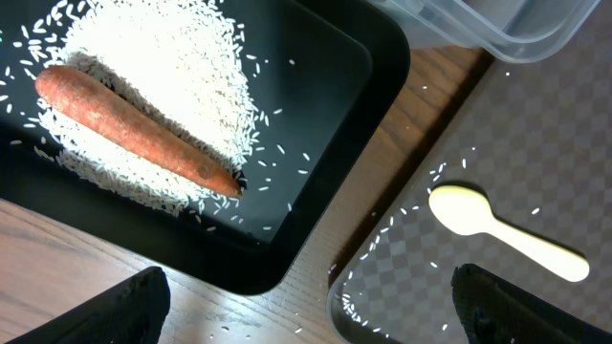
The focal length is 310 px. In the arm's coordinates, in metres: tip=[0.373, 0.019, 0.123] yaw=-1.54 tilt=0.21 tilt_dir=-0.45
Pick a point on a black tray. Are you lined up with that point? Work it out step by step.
Black tray: pixel (320, 186)
Spot straight below the gripper: (288, 172)
Error right in the image ~ 0.021 m
Error up in the image ~ -0.007 m
Image right, in the arm's axes = (cos(yaw), sin(yaw)) = (cos(-1.54), sin(-1.54)) = (0.031, -1.000)
Image up, in the arm's axes = (-sin(yaw), cos(yaw)) = (1.000, 0.031)
Move = error right * image right + error up * image up = 0.021 * (0.031, -1.000) + (-0.007) * (1.000, 0.031) = (-0.006, -0.021) m
New position = tip + move = (0.373, 0.019) + (-0.006, -0.021) = (0.367, -0.002) m
Distance to move = sqrt((-0.006)**2 + (-0.021)**2) = 0.022 m
Lined up (within 0.02 m)? 0.022 >= 0.02, so no
